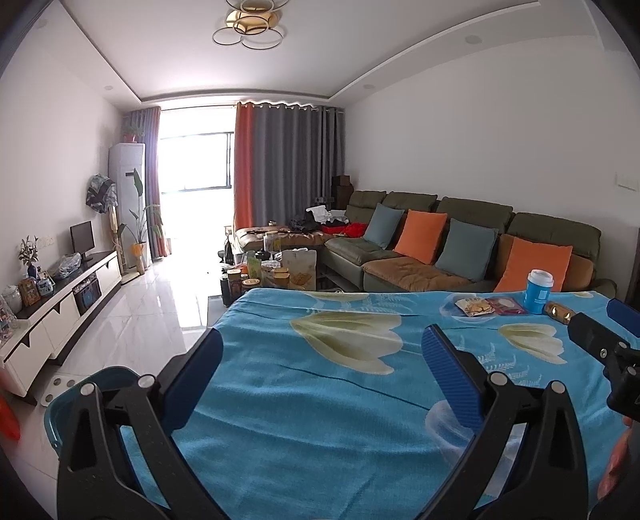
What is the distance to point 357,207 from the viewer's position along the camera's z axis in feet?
9.516

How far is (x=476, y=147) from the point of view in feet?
5.152

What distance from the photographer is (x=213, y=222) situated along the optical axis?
11.884ft

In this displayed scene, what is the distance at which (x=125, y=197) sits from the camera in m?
2.216

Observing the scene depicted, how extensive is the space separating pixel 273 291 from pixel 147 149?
3513 millimetres

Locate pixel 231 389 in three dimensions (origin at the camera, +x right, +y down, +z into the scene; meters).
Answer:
(-0.090, 0.128, 0.206)

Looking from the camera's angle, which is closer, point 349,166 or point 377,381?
point 377,381

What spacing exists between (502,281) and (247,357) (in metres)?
1.388

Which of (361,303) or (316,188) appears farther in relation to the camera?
(316,188)

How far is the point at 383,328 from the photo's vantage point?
32.9cm

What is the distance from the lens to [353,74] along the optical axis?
2.328 m

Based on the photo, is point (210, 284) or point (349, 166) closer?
point (210, 284)

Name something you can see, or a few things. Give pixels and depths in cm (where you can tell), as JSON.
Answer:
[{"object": "cracker packet", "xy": [473, 307], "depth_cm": 35.9}, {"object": "white TV cabinet", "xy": [60, 303]}, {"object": "teal bin", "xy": [100, 384]}, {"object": "gold wrapper", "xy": [560, 312]}, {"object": "cluttered coffee table", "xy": [276, 272], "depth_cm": 106.2}, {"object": "red packet", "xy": [507, 306], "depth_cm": 35.3}]

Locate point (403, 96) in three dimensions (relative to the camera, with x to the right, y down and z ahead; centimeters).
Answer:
(92.3, -185.0, 226.0)

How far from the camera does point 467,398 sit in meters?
0.062

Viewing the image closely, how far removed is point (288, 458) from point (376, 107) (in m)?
3.461

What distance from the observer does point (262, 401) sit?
196 mm

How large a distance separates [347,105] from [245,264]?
332.2 cm
